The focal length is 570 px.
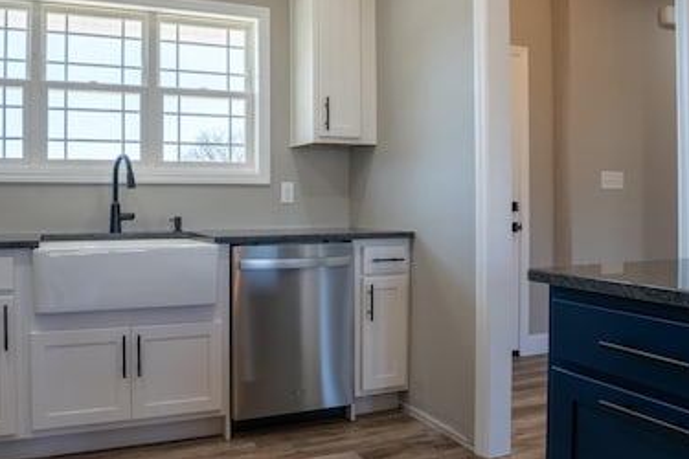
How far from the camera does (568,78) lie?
4.15 m

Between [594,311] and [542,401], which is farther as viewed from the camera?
[542,401]

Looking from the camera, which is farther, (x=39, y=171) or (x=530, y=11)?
(x=530, y=11)

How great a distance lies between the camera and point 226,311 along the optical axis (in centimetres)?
261

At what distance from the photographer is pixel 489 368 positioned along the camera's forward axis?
8.54 ft

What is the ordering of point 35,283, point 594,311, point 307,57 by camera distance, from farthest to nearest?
1. point 307,57
2. point 35,283
3. point 594,311

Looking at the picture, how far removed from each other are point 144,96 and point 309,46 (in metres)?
0.97

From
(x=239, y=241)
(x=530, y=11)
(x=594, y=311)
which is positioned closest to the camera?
(x=594, y=311)

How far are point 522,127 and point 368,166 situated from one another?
1.40 metres

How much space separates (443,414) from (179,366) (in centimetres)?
128

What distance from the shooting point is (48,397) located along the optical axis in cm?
226

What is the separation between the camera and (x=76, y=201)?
9.24 feet

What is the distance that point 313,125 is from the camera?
10.3ft

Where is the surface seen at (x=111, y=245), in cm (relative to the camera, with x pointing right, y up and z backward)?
(-104, -7, -240)

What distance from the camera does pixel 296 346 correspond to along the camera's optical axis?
2.77 m

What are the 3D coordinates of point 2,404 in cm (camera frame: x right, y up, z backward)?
(-142, -73, -219)

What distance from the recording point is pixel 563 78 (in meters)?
4.19

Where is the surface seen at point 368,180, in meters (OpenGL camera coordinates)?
(0.12, 0.29, -3.41)

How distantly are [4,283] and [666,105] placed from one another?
452 cm

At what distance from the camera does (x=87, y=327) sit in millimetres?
2318

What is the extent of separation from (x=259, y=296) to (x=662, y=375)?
180 cm

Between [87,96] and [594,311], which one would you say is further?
[87,96]

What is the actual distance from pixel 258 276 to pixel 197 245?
0.34 metres
